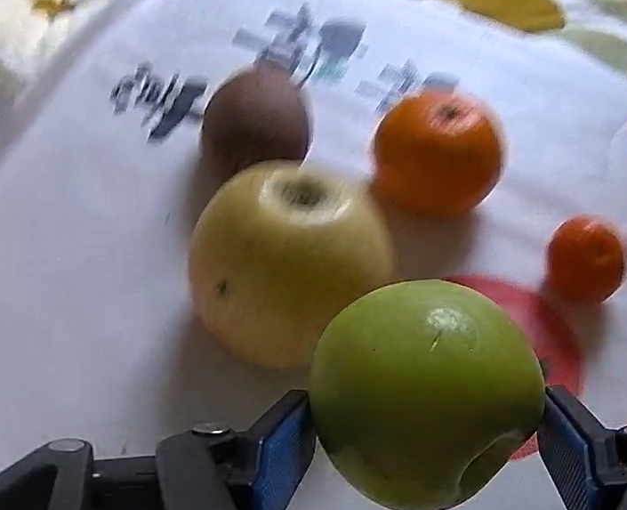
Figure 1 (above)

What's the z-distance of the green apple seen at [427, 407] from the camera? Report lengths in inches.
Roughly 4.6 inches

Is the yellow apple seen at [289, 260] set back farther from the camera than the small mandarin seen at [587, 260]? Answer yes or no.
No

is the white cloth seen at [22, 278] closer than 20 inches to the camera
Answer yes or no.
Yes

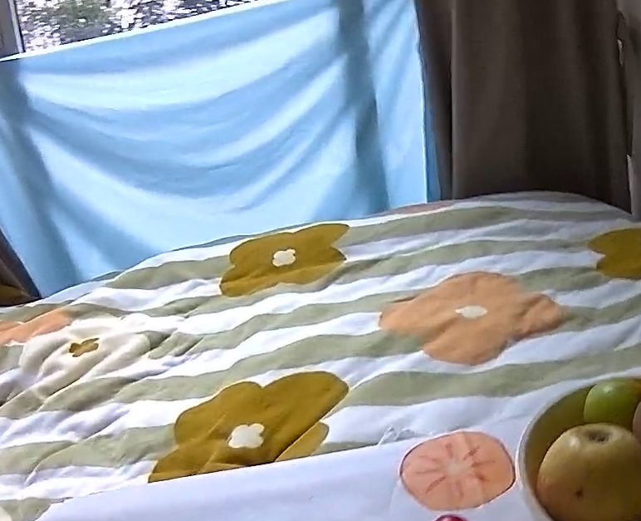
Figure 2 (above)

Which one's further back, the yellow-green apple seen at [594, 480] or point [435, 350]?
Point [435, 350]

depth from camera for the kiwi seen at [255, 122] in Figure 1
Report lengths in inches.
Roughly 11.1 inches

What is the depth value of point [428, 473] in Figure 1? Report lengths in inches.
Roughly 4.7 inches

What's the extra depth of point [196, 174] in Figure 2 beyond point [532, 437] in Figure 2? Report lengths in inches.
Roughly 50.6 inches

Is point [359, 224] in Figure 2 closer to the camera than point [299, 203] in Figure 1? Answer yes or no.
No

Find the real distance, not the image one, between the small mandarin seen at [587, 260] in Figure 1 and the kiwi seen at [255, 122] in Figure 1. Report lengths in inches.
Roughly 6.0 inches

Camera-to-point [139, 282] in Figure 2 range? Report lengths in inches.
Roughly 52.9 inches

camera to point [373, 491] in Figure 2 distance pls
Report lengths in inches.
Roughly 16.4 inches

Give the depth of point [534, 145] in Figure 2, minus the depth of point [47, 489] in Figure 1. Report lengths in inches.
57.5 inches

